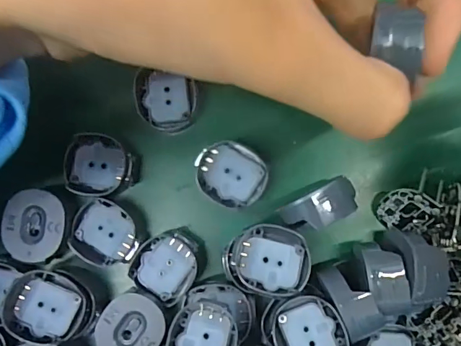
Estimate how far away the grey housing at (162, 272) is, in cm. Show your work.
Opposite edges: (191, 232), (146, 291)
Actual span ≈ 2.9 cm
Span in pixels = sqrt((191 - 146)^2 + (291 - 232)^2) = 74 px
Focal length ≈ 420 px
Distance = focal length * actual span / span in pixels = 420 * 2.9 / 74 = 16.5 cm
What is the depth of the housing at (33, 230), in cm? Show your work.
Opposite edges: (33, 188), (33, 263)
Actual span ≈ 2.9 cm
Span in pixels = 263 - 188 = 75 px
Distance = focal length * actual span / span in pixels = 420 * 2.9 / 75 = 16.2 cm
